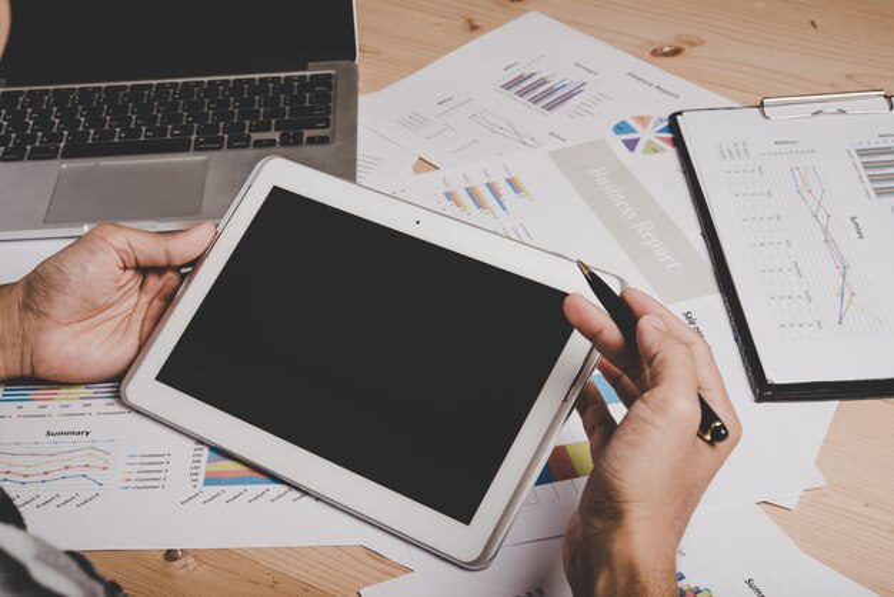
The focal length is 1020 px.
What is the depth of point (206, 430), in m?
0.592
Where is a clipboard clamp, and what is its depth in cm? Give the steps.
Position in the image: (826, 104)
Edges: (759, 109), (891, 102)
Span in pixels = √((891 - 759)² + (109 - 102)²) = 132 px
Real span ≈ 9.5 cm
Distance = focal length · real span / span in pixels = 1020 · 9.5 / 132 = 73.4 cm
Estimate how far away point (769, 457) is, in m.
0.595
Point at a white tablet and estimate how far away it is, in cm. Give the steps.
Position in the image: (372, 356)
Edges: (183, 287), (560, 424)
Span in pixels = √((560 - 183)² + (424 - 287)²) = 401 px
Real span ≈ 23.2 cm
Distance = focal length · real span / span in pixels = 1020 · 23.2 / 401 = 59.0 cm
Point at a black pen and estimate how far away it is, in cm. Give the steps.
Position in the image: (630, 336)
Edges: (577, 262), (723, 440)
Span in pixels = √((723 - 577)² + (440 - 262)²) = 230 px
Real span ≈ 12.8 cm
Distance = focal length · real span / span in pixels = 1020 · 12.8 / 230 = 56.8 cm
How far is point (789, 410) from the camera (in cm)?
61.2
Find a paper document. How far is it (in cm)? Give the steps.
Position in the image: (651, 264)
Edges: (514, 157), (797, 492)
Span in pixels = √((797 - 514)² + (492 - 157)²) = 439 px
Real span ≈ 29.2 cm
Distance = focal length · real span / span in pixels = 1020 · 29.2 / 439 = 67.8 cm
